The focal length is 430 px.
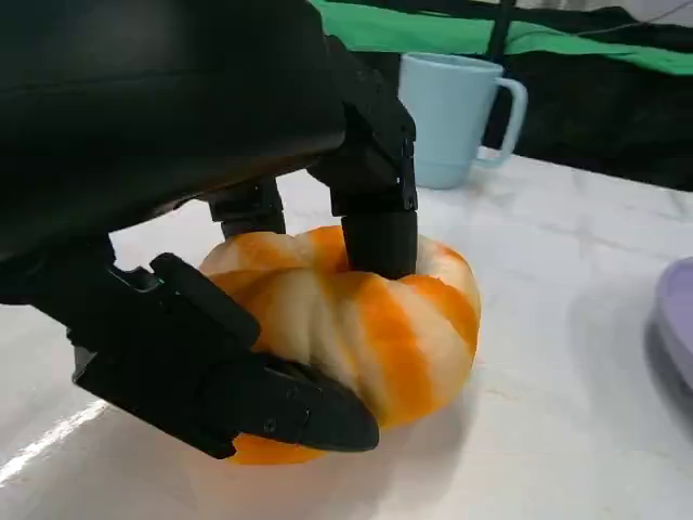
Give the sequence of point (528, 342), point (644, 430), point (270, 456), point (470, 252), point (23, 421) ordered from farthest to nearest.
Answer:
point (470, 252) > point (528, 342) > point (644, 430) > point (23, 421) > point (270, 456)

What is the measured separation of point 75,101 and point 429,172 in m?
0.321

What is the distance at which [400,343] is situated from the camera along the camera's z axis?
0.112m

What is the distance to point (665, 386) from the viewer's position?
191 millimetres

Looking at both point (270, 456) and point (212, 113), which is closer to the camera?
point (212, 113)

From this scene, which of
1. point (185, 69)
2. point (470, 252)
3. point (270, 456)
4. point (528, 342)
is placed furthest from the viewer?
point (470, 252)

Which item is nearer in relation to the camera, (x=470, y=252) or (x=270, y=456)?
(x=270, y=456)

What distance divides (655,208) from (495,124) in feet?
0.933

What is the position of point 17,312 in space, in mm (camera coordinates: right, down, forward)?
(-151, 23, 190)

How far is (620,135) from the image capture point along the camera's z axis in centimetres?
62.7

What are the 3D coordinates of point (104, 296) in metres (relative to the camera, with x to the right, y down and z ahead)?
(-0.043, 0.006, 0.073)

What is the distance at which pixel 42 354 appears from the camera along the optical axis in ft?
0.560

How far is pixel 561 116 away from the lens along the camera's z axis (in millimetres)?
650

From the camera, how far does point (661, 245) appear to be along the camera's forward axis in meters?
0.319

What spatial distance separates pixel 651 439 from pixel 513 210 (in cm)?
21.2

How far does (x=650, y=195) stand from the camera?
408 millimetres

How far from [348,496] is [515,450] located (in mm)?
65

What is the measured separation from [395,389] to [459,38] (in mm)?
730

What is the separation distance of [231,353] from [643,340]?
0.719 ft

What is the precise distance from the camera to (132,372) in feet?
0.251

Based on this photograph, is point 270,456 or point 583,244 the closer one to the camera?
point 270,456

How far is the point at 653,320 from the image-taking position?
9.22 inches

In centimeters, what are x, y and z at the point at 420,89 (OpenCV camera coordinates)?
(5.2, -13.1, 32.1)
